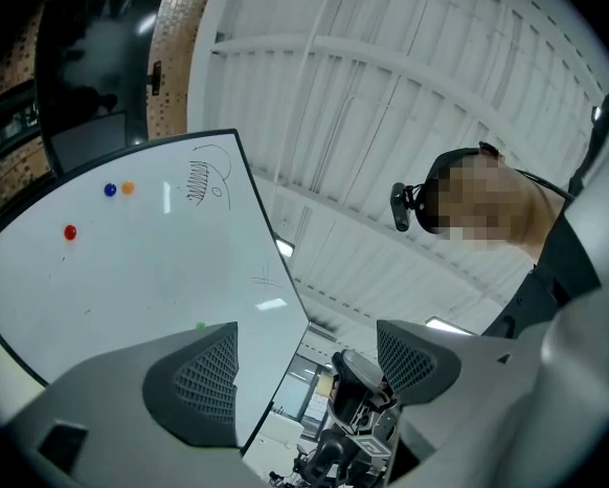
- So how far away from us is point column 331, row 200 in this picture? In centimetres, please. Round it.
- 175 centimetres
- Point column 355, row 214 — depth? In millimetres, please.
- 1673 millimetres
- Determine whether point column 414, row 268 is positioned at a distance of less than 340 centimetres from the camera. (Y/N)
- Y
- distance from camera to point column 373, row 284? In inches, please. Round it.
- 86 inches
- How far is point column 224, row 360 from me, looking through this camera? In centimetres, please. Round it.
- 7 centimetres
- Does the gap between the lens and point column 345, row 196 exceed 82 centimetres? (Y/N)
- Y
